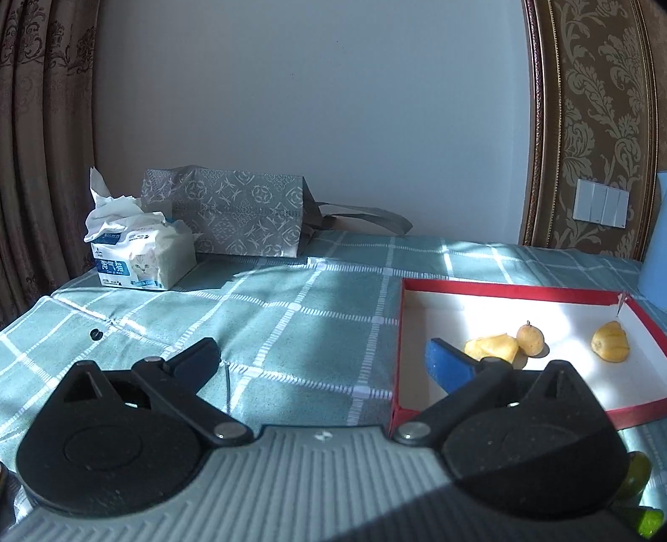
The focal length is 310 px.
Give me the range from the camera to the spot at pixel [105, 194].
(A) 11 cm
(B) 65 cm
(C) 20 cm
(D) 36 cm
=> (D)
From where this photo was taken, how far away is the spot at pixel [543, 362]?
(A) 24 cm
(B) 67 cm
(C) 40 cm
=> (A)
Calculate the distance from the tissue pack seen at [138, 257] to the spot at pixel [369, 76].
(A) 115 cm
(B) 58 cm
=> (B)
How far does the tissue pack seen at [138, 257] lie from the point of view of this shot?
(A) 34 cm
(B) 63 cm
=> (A)
Which one is more in the foreground, the grey patterned bag seen at [231, 216] or the spot at pixel [54, 286]?
(A) the spot at pixel [54, 286]
(B) the grey patterned bag seen at [231, 216]
=> (B)
